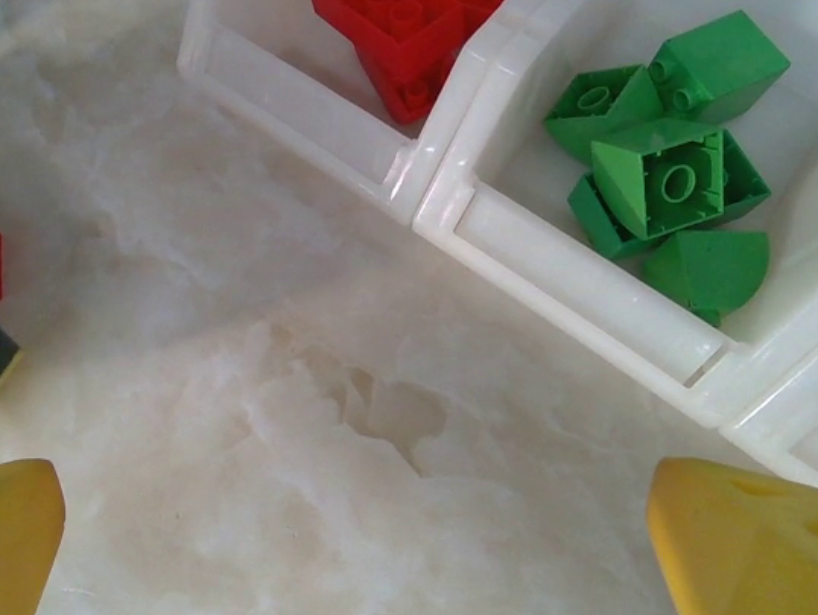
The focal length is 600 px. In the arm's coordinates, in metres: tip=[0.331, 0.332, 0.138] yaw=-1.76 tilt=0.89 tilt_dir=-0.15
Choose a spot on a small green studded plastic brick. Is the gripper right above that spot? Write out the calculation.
Small green studded plastic brick: at (715, 67)
Spot straight below the gripper: (374, 517)
Error right in the image ≈ 0.138 m
Error up in the image ≈ 0.160 m
Image right, in the arm's axes = (cos(yaw), sin(yaw)) = (cos(-1.76), sin(-1.76)) = (-0.188, -0.982)
Image up, in the arm's axes = (-sin(yaw), cos(yaw)) = (0.982, -0.188)
Move = error right × image right + error up × image up = 0.138 × (-0.188, -0.982) + 0.160 × (0.982, -0.188) = (0.131, -0.166) m
Goal = tip + move = (0.331, 0.332) + (0.131, -0.166) = (0.462, 0.166) m
Distance to move = √(0.131² + (-0.166)²) = 0.211 m
Lined up (within 0.02 m)? 0.211 ≥ 0.02, so no
